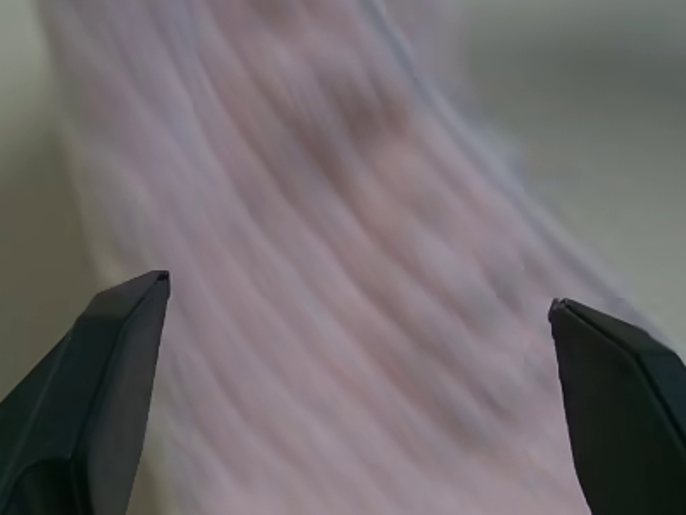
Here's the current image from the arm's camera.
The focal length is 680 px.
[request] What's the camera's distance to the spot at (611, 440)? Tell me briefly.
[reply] Maybe 10.4 centimeters.
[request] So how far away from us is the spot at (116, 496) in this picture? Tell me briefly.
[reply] About 9.2 centimeters from the camera.
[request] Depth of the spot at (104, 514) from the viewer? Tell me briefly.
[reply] I'd estimate 8.5 centimeters.
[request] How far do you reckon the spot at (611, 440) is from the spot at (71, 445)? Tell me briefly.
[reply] Just about 7.7 centimeters.
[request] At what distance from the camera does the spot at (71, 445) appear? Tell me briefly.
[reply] About 7.7 centimeters.
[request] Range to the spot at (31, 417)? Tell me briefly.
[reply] 8.0 centimeters from the camera.
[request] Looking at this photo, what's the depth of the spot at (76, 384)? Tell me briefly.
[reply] About 8.6 centimeters.
